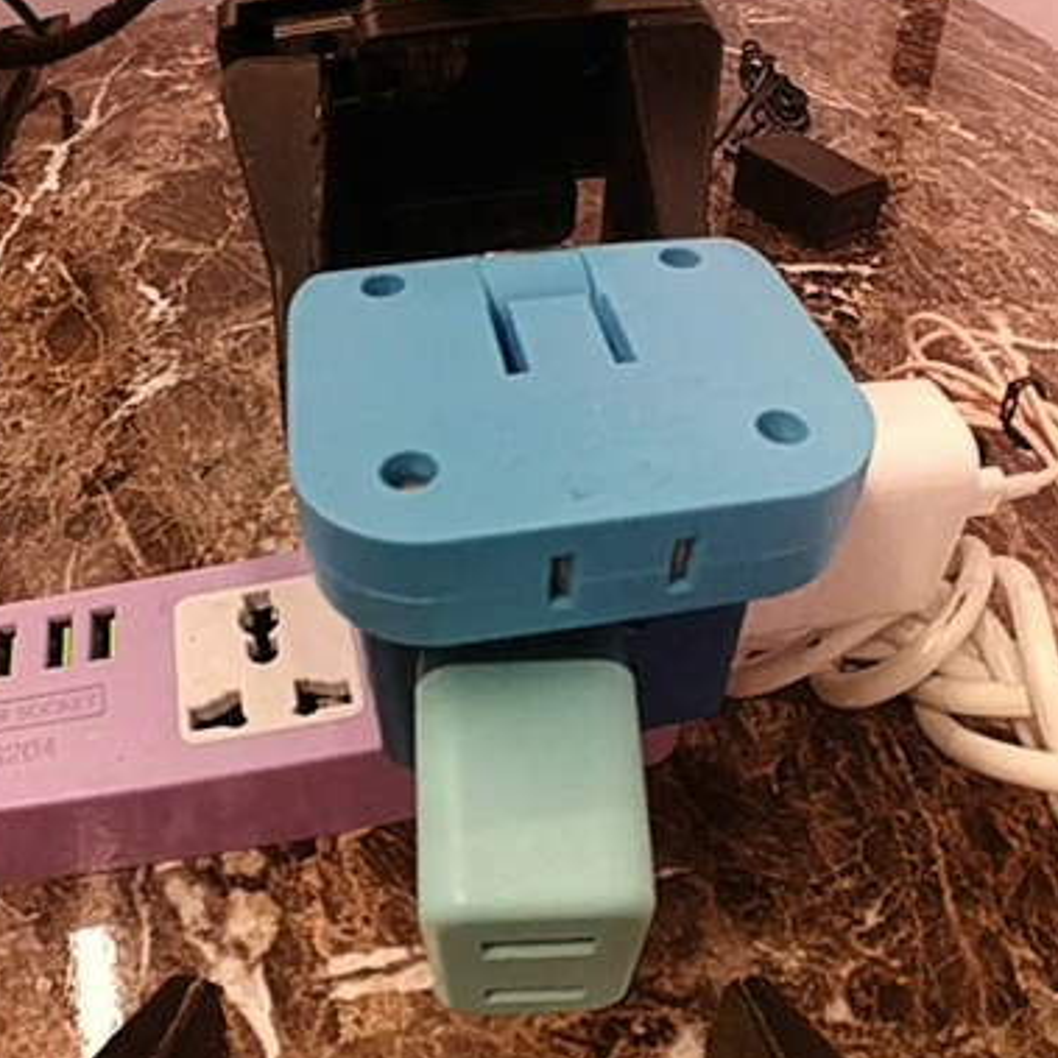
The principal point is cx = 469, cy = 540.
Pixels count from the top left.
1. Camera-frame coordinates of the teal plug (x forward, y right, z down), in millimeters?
(103, 7, 24)
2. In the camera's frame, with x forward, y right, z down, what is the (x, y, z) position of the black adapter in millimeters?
(318, 126, -127)
